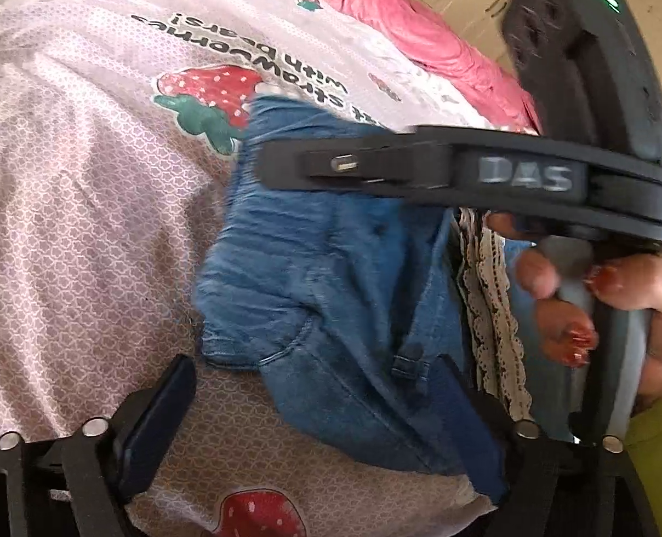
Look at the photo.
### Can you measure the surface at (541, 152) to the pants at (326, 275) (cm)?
7.4 cm

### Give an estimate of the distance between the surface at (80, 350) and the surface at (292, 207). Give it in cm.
8.6 cm

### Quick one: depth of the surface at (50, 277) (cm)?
8.4 cm

